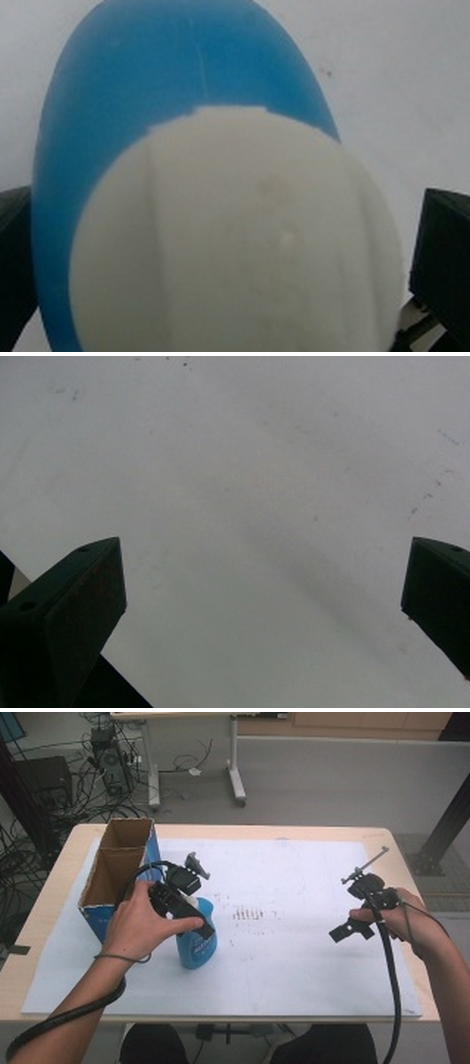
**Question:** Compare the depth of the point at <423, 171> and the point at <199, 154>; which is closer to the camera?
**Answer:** the point at <199, 154>

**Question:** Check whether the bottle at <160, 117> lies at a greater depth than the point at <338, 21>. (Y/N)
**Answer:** N

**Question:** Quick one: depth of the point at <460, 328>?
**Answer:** about 3 in

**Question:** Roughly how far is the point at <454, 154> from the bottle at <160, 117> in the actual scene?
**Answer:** about 10 in

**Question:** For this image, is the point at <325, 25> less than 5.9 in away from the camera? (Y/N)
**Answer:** N

